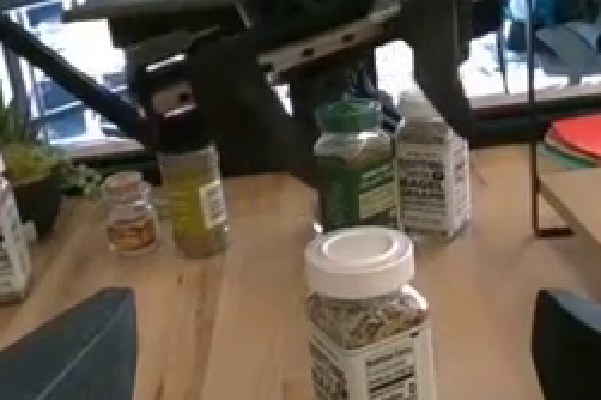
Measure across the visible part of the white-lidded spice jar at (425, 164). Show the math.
True size ≈ 5.2 cm
Endpoints: (396, 164), (468, 164)
Size in pixels = 468 − 396 = 72 px
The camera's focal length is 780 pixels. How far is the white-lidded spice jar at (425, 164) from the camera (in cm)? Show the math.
Depth = focal length × true size / size in pixels = 780 × 5.2 / 72 = 56.3 cm
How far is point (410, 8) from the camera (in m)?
0.344
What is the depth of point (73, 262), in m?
0.619
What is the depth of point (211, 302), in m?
0.524
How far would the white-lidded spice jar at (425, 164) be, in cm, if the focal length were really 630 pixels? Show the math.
Depth = focal length × true size / size in pixels = 630 × 5.2 / 72 = 45.5 cm
